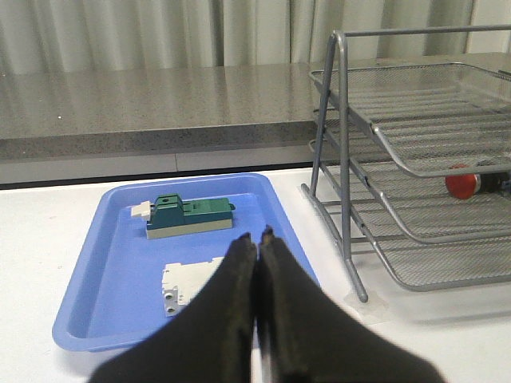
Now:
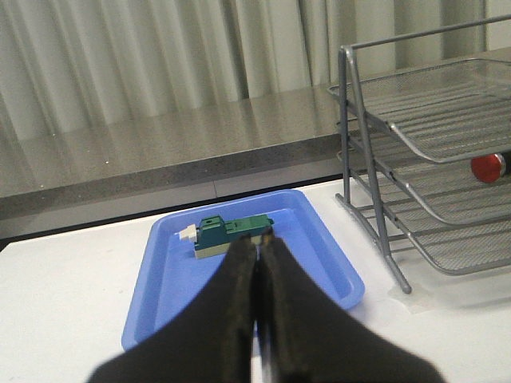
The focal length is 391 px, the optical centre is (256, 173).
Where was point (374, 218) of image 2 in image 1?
[337, 215]
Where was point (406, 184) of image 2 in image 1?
[380, 193]
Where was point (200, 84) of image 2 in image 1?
[173, 43]
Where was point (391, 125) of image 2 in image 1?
[375, 128]
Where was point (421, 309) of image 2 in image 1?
[375, 320]
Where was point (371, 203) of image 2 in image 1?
[337, 199]
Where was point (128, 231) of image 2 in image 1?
[76, 197]
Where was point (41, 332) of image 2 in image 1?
out of view
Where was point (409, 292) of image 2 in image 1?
[365, 300]
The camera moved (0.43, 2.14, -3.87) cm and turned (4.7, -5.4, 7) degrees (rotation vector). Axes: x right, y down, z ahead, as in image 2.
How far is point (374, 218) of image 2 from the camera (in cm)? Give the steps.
Same point in image 1: (337, 215)
Lens distortion: small
Corrected for the turn = (337, 215) rotated by (-4.7, 5.4, -7) degrees = (384, 236)
Disparity in y = 236 − 218 = 18 px
Pixels from centre = 236 − 173 = 63 px
Depth = (focal length × move down − pixels from centre × move ahead) ÷ disparity = (391 × 2.14 − 63 × (-3.87)) ÷ 18 = (836.74 − (-243.81)) ÷ 18 = 1080.55 ÷ 18 = 60.0 cm
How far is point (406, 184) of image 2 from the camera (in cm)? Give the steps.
Same point in image 1: (380, 193)
Lens distortion: small
Corrected for the turn = (380, 193) rotated by (-4.7, 5.4, -7) degrees = (426, 208)
Disparity in y = 208 − 184 = 24 px
Pixels from centre = 208 − 173 = 35 px
Depth = (focal length × move down − pixels from centre × move ahead) ÷ disparity = (391 × 2.14 − 35 × (-3.87)) ÷ 24 = (836.74 − (-135.45)) ÷ 24 = 972.19 ÷ 24 = 40.5 cm
